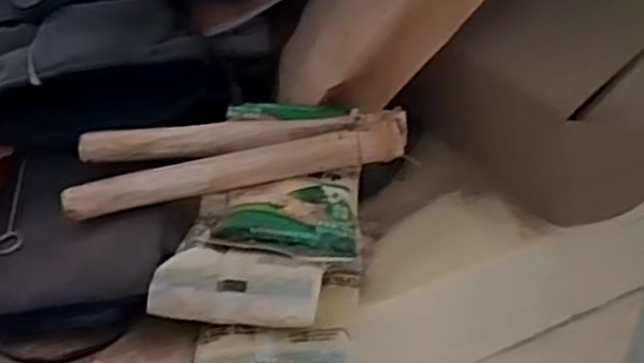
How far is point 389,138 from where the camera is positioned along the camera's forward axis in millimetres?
364

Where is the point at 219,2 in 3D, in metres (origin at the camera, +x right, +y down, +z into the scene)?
(-0.065, -0.114, 0.488)

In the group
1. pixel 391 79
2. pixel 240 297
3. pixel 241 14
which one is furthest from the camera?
pixel 241 14

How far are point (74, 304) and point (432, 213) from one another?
0.190 m

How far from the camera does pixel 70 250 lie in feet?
1.148

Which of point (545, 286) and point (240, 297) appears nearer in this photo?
point (240, 297)

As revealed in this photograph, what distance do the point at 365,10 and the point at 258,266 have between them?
0.153m

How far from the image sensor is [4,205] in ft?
1.248

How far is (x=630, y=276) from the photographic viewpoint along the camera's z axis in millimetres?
448

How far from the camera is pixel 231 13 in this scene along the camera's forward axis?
1.589 ft

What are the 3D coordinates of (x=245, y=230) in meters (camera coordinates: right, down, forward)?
(-0.035, 0.022, 0.347)

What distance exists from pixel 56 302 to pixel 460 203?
21.5 cm

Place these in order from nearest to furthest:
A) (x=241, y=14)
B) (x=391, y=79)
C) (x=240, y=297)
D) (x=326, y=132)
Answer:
(x=240, y=297) → (x=326, y=132) → (x=391, y=79) → (x=241, y=14)

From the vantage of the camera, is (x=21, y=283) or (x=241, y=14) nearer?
(x=21, y=283)

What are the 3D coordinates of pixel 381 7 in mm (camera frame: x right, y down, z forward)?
(31, -89, 393)

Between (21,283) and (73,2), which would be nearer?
(21,283)

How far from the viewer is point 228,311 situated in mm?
320

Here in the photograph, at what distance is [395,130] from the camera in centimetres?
36.6

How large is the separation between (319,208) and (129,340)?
104mm

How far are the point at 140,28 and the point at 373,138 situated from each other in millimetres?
156

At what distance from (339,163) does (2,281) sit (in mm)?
161

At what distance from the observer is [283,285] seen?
12.69 inches

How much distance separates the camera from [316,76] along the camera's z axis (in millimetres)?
418
